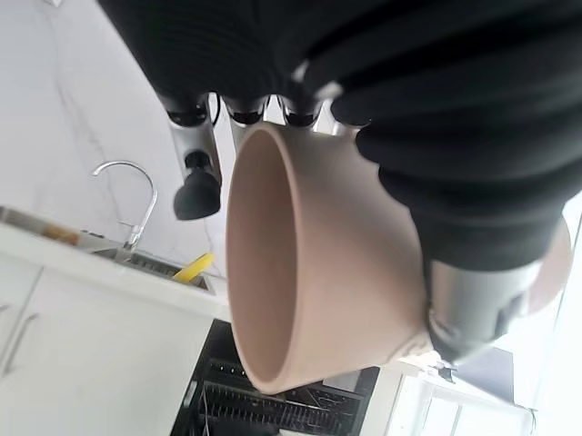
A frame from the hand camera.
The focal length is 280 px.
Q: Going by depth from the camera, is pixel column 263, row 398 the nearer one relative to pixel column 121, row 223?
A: Yes
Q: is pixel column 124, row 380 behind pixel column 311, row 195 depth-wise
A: Yes
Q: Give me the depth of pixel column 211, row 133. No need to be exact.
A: 5 inches, roughly.
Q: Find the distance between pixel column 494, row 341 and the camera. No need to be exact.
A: Its depth is about 3 inches.
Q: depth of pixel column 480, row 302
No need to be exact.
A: The camera is 3 inches from pixel column 480, row 302.
